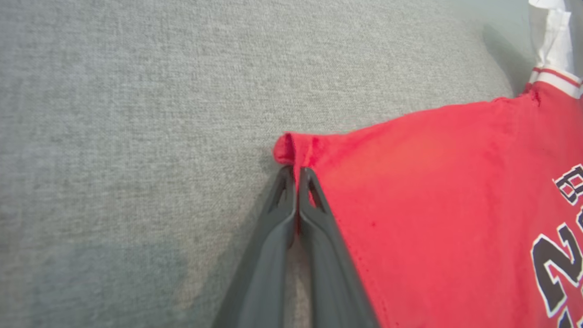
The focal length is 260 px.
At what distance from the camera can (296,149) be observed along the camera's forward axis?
4.16 inches

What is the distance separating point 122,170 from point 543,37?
13.34 inches

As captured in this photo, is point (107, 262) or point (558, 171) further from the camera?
point (558, 171)

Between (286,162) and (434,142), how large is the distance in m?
0.10

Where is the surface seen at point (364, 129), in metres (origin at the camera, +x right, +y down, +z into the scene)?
(0.039, -0.019, 0.135)

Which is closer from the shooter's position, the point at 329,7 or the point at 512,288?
the point at 512,288

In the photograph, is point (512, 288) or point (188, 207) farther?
point (512, 288)

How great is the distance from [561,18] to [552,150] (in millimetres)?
118

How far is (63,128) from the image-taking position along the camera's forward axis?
81 mm

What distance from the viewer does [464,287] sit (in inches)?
4.85

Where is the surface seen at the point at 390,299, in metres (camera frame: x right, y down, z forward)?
(0.041, 0.057, 0.106)

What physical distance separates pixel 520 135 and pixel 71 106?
0.28 metres

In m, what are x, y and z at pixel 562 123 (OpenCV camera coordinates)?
(0.245, -0.037, 0.219)

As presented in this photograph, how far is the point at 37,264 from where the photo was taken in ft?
0.22

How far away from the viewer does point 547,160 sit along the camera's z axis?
0.652 ft

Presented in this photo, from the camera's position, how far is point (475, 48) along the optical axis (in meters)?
0.24

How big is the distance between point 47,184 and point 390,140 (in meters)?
0.15

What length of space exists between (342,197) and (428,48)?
0.16m

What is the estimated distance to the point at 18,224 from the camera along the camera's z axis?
6.8cm

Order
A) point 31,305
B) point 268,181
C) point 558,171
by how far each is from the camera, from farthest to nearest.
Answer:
1. point 558,171
2. point 268,181
3. point 31,305

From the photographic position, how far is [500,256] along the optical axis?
0.462 ft

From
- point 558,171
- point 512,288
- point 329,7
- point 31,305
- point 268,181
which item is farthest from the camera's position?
point 558,171

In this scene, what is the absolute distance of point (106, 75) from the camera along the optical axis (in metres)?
0.09
